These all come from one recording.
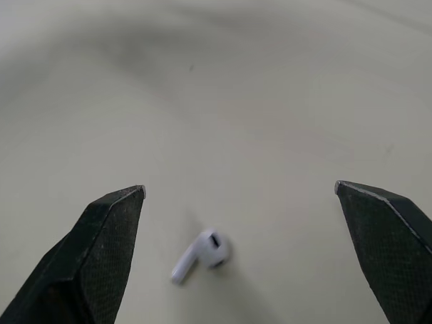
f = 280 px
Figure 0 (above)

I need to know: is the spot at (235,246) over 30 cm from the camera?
Nope

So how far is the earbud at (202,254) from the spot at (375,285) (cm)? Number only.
7.9

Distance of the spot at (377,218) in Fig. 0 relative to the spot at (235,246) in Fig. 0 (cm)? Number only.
7.2

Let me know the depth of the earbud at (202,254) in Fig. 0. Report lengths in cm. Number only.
13.6

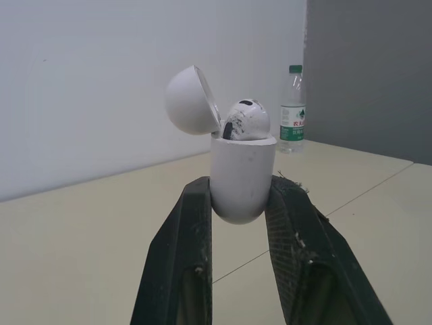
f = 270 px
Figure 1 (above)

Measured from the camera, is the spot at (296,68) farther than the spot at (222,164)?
Yep

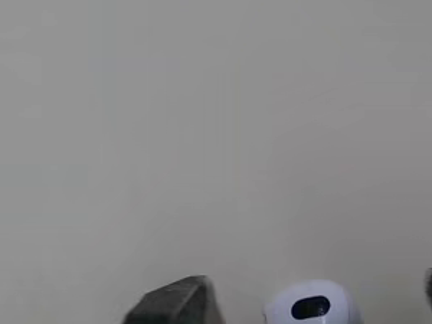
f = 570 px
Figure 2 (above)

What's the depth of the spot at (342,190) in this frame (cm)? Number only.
12.0

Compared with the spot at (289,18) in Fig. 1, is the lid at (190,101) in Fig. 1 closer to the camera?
Yep

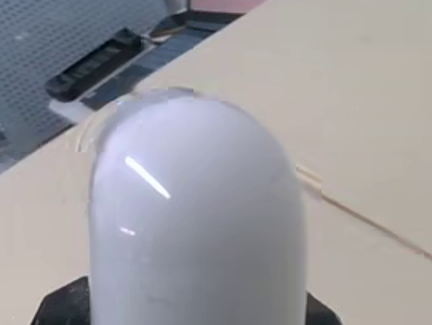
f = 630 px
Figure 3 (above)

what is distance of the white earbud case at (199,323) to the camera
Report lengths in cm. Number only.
5.7

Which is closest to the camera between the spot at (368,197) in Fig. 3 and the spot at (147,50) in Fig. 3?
spot at (368,197) in Fig. 3

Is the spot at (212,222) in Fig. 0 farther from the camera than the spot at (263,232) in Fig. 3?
Yep

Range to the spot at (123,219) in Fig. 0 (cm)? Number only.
8.2

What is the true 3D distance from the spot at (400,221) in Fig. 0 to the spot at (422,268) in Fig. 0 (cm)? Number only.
1.1

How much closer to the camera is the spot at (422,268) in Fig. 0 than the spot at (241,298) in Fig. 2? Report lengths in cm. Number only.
5.0

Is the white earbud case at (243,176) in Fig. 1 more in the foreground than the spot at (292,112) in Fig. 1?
Yep

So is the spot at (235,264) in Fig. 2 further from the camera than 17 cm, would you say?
Nope

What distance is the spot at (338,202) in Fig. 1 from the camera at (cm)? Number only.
46.1

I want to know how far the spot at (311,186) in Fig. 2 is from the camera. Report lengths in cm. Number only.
12.0

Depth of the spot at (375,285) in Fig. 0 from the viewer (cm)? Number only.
7.6

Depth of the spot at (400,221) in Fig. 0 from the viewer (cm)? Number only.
6.7

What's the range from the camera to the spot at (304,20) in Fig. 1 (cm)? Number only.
90.4

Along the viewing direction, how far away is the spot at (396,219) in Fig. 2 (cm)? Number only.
11.7

